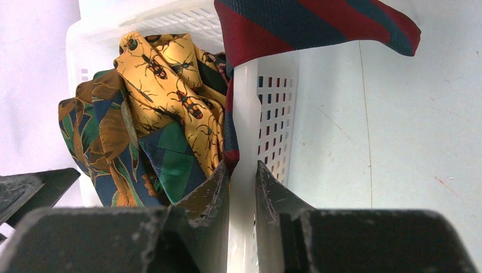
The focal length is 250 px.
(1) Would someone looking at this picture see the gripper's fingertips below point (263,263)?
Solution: No.
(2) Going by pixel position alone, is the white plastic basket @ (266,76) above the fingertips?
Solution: Yes.
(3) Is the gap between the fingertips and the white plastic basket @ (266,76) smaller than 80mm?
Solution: Yes.
